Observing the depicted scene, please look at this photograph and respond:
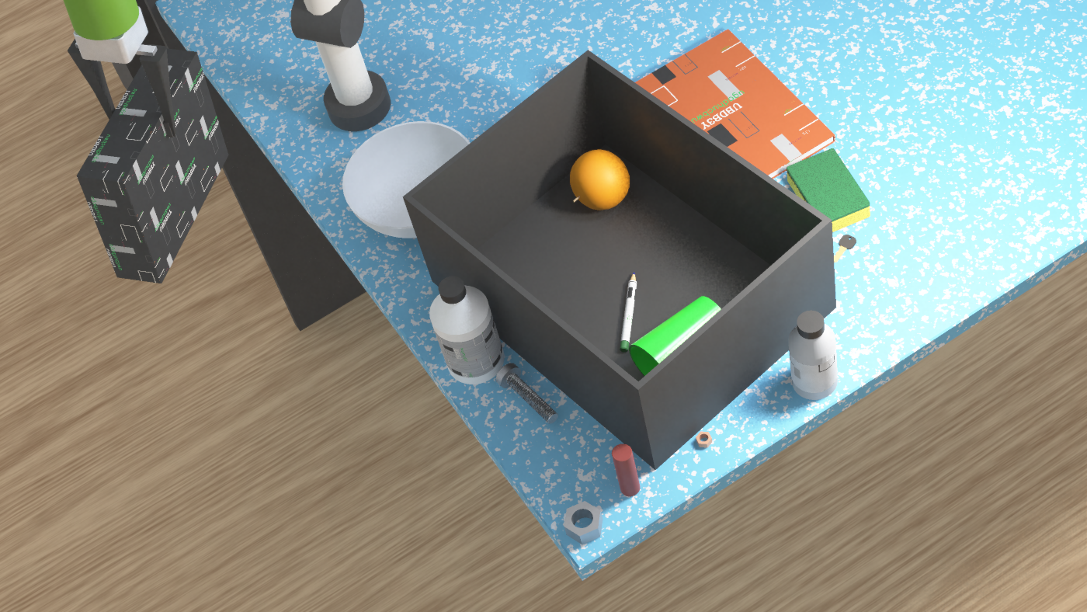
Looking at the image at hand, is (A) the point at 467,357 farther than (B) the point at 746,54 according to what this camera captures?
No

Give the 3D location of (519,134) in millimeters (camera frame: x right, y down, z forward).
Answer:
(-30, -208, 2260)

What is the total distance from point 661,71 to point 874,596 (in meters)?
0.951

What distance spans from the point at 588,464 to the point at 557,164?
423mm

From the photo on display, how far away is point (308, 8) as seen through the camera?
233.6 centimetres

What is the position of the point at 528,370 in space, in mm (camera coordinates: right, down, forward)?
(-18, 77, 2221)

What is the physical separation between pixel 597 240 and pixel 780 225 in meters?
0.259

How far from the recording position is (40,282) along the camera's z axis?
3.528 m

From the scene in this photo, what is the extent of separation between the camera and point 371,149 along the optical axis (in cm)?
239.5

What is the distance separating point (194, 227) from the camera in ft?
11.639

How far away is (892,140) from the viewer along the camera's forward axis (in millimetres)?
2335

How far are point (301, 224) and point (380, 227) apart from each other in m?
0.903

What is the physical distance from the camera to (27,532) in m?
3.207

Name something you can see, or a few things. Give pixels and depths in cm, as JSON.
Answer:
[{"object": "bottle", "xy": [813, 356], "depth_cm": 206.6}, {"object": "cylinder", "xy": [626, 470], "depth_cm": 205.3}]

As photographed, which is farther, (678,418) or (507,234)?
(507,234)

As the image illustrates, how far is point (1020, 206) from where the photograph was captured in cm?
224.6

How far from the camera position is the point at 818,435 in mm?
3073

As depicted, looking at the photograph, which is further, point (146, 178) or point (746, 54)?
point (746, 54)
